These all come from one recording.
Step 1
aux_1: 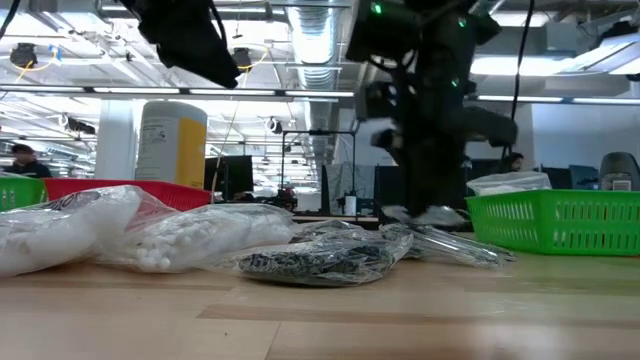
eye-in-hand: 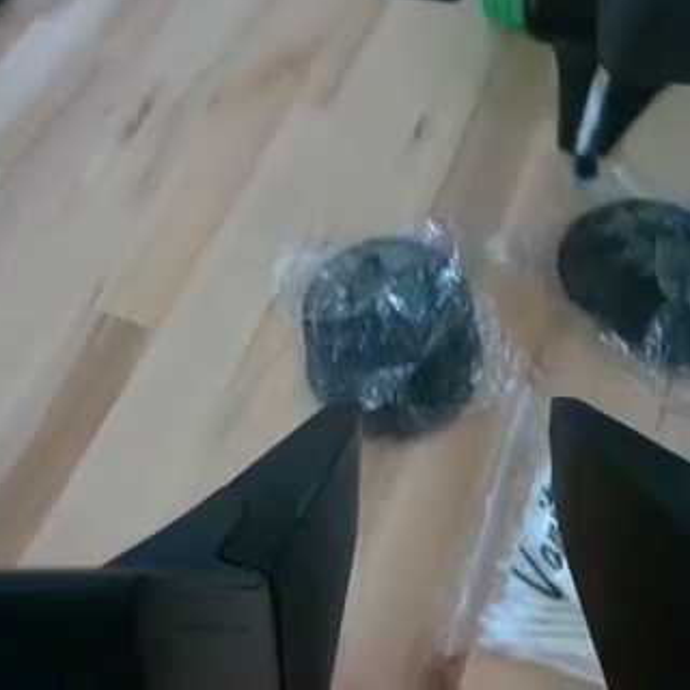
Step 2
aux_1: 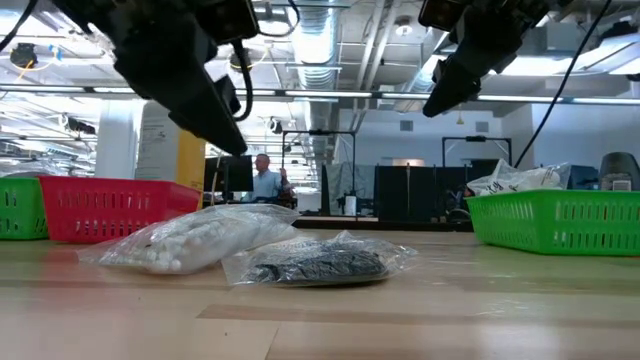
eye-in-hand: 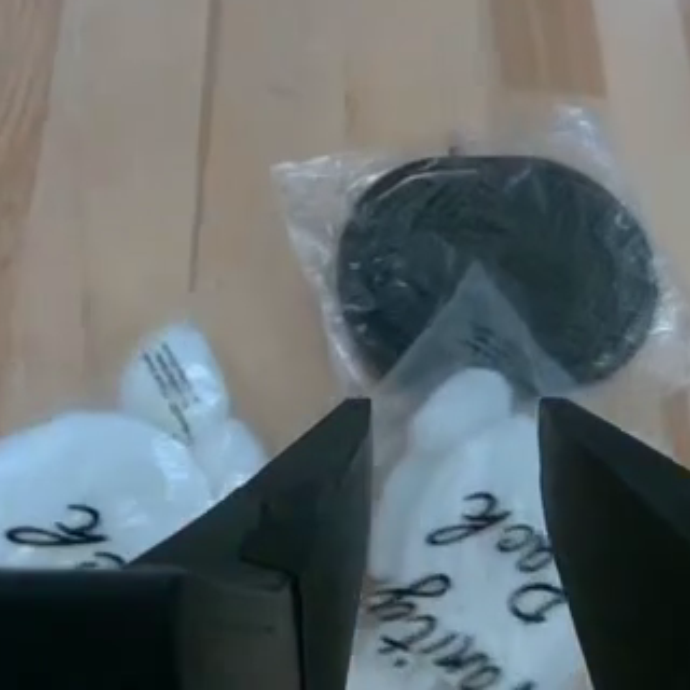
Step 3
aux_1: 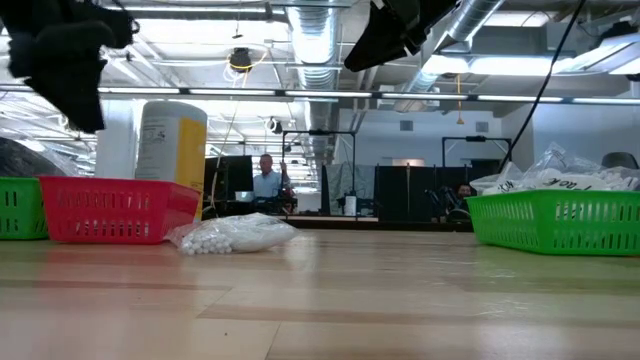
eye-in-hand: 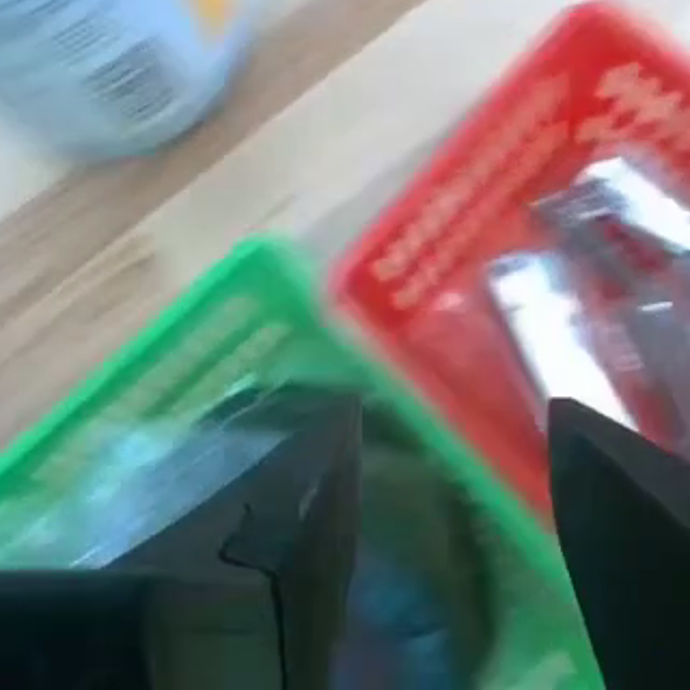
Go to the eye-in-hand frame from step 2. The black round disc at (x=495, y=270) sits 0.09m from the gripper's fingertips.
